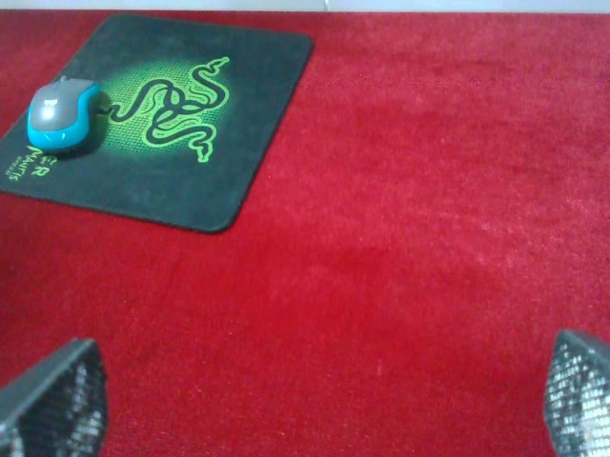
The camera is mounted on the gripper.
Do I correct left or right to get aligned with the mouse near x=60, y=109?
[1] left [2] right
1
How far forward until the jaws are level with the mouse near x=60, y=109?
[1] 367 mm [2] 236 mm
1
